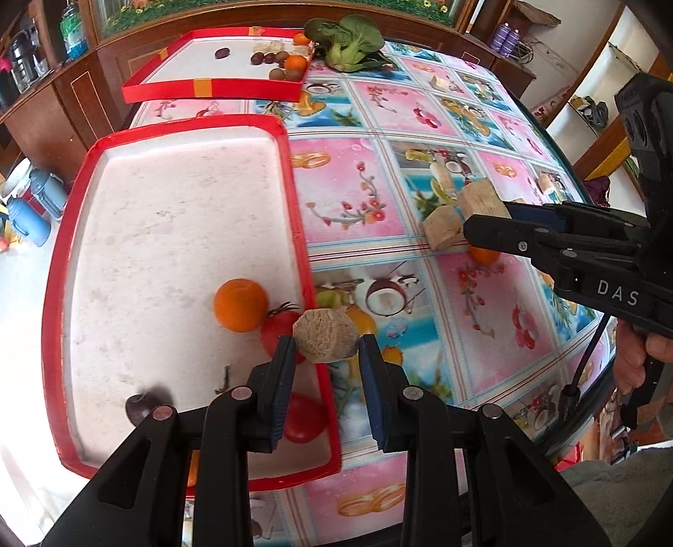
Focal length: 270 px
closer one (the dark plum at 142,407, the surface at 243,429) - The surface at 243,429
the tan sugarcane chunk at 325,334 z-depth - 0.114 m
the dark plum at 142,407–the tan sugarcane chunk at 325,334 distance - 0.120 m
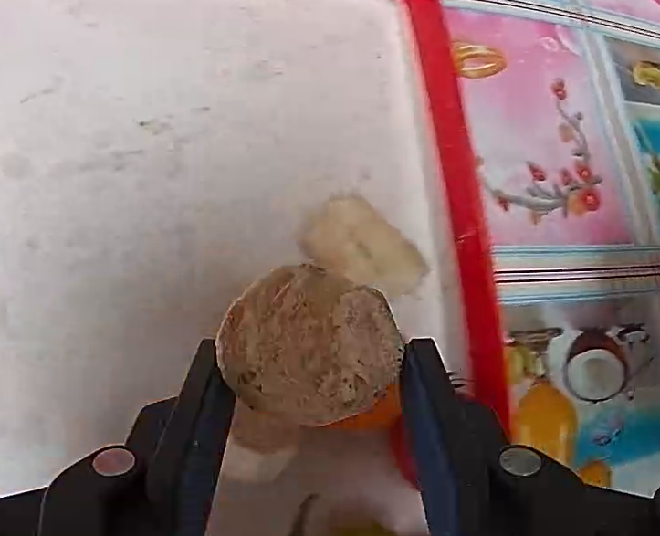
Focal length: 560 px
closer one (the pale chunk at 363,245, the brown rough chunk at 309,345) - The brown rough chunk
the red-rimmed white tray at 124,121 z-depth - 0.191 m
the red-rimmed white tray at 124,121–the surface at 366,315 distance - 0.132 m
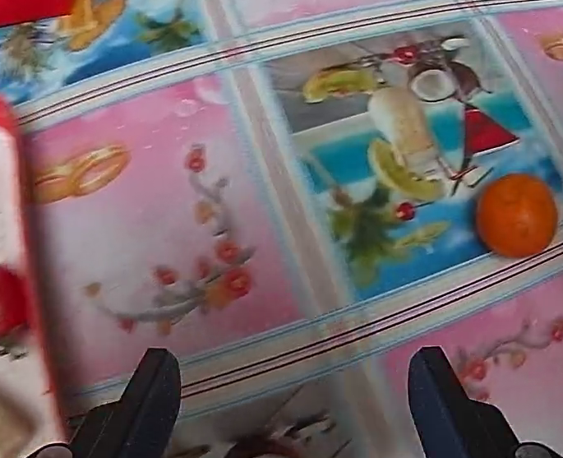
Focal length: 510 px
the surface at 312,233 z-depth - 0.211 m
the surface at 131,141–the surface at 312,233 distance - 0.094 m
